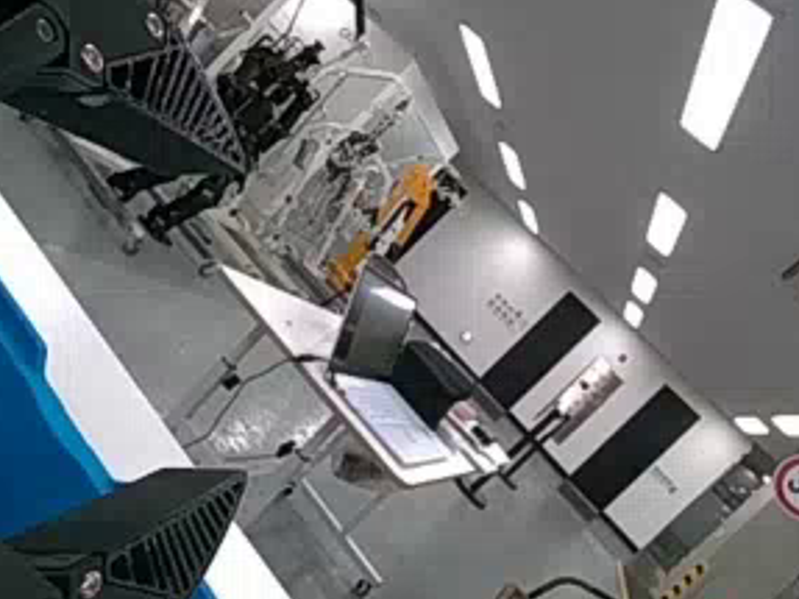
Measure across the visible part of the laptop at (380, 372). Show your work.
Physical size ≈ 37.3 cm
Opposite edges: (359, 278), (401, 463)
Size in the image = √((401 − 359)² + (463 − 278)²) = 190 px
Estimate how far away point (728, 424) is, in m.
8.528
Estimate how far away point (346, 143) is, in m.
4.364
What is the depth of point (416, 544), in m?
2.982
